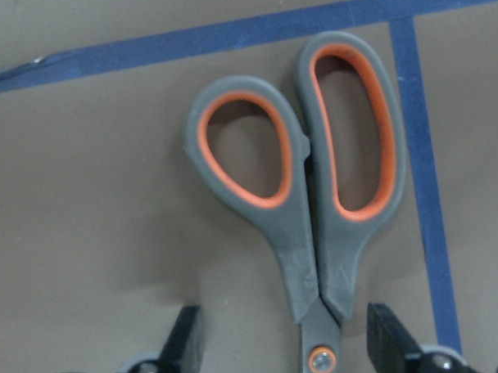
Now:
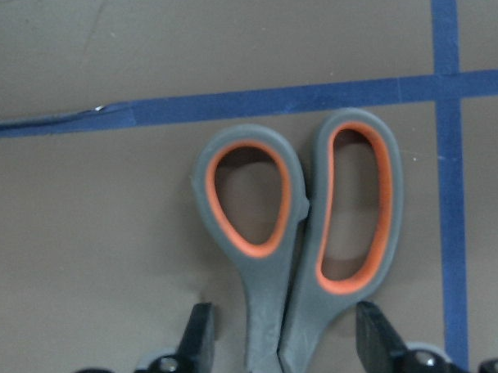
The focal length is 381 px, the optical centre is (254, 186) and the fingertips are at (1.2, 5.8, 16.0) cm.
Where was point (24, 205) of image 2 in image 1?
out of view
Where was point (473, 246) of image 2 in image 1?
[443, 164]
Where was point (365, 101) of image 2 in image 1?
[319, 28]
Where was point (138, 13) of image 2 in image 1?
out of view
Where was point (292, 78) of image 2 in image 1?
[240, 11]
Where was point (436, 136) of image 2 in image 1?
[393, 57]
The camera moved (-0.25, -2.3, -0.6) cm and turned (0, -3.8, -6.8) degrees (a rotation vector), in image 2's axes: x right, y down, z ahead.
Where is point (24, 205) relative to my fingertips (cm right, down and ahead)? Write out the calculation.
Same point in image 1: out of view, so can't triangulate
Estimated depth ≈ 14.7 cm
Right of the camera = (x - centre x) × depth / focal length = (24 - 254) × 14.7 / 381 = -8.9 cm
Down from the camera = (y - centre y) × depth / focal length = (205 - 186) × 14.7 / 381 = 0.7 cm
Offset = (right, down, depth) - fingertips = (-8.9, 0.7, 14.7) - (1.2, 5.8, 16.0) = (-10.1, -5.1, -1.3) cm
Between the fingers? no
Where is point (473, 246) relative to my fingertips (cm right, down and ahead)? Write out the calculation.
Same point in image 1: (443, 164)
Lens distortion: small
With the camera's turn undone = (443, 164) rotated by (0, 3.8, 6.8) degrees = (477, 188)
Shift in y = 188 - 246 = -58 px
Pixels from centre = 188 - 186 = 2 px
Depth = (focal length × move down - pixels from centre × move ahead) / shift = (381 × (-2.3) - 2 × (-0.6)) / (-58) = (-876.3 - (-1.2)) / (-58) = -875.1 / (-58) = 15.1 cm
Right of the camera = (x - centre x) × depth / focal length = (473 - 254) × 15.1 / 381 = 8.7 cm
Down from the camera = (y - centre y) × depth / focal length = (246 - 186) × 15.1 / 381 = 2.4 cm
Offset = (right, down, depth) - fingertips = (8.7, 2.4, 15.1) - (1.2, 5.8, 16.0) = (7.5, -3.4, -0.9) cm
Between the fingers? no
